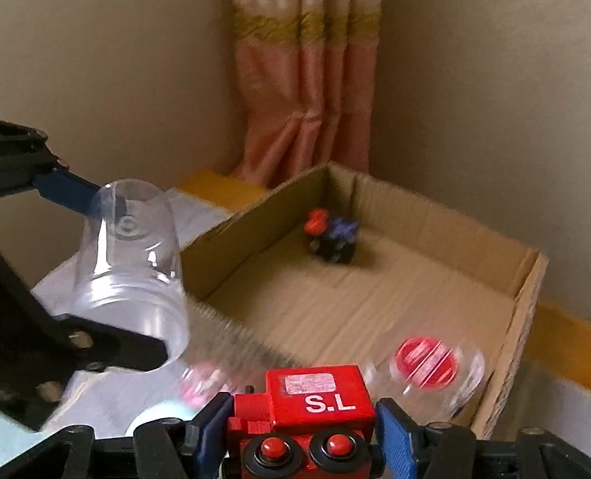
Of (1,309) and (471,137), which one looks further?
(471,137)

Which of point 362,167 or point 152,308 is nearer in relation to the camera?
point 152,308

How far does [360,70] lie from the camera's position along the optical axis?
0.72 m

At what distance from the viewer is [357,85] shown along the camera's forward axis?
0.74m

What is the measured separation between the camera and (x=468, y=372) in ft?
0.85

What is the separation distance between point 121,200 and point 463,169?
840mm

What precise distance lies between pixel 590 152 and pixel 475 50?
30.8cm

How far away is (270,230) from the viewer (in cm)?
41.4

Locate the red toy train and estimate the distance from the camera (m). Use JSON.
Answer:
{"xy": [307, 442], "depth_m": 0.116}

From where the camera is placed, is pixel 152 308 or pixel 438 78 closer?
pixel 152 308

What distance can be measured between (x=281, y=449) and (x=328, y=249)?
30.3 cm

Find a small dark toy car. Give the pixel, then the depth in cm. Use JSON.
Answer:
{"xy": [333, 238], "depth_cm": 39.8}

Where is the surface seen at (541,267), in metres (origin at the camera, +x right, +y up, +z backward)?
(0.224, -0.018, -0.340)

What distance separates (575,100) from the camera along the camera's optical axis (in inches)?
25.75

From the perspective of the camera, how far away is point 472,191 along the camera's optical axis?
35.27 inches

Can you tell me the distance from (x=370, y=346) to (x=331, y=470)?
23.3cm

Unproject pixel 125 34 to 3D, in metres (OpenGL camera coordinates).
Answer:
(-0.262, 0.331, -0.569)

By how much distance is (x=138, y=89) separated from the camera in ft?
2.09

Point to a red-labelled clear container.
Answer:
(425, 363)

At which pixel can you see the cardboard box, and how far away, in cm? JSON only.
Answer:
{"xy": [526, 315], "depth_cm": 28.7}

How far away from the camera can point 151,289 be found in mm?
158
